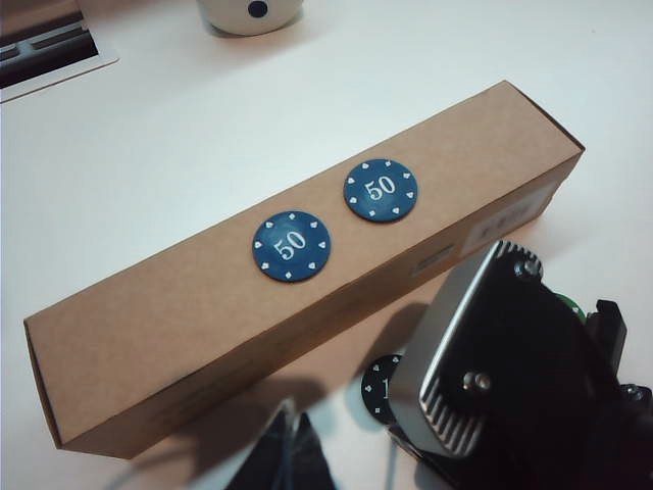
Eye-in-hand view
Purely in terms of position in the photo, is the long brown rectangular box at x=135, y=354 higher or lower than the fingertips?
higher
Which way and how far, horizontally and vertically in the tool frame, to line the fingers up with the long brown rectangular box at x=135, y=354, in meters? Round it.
left 0.08, then down 0.06
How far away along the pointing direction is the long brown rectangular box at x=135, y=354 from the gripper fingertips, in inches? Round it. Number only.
4
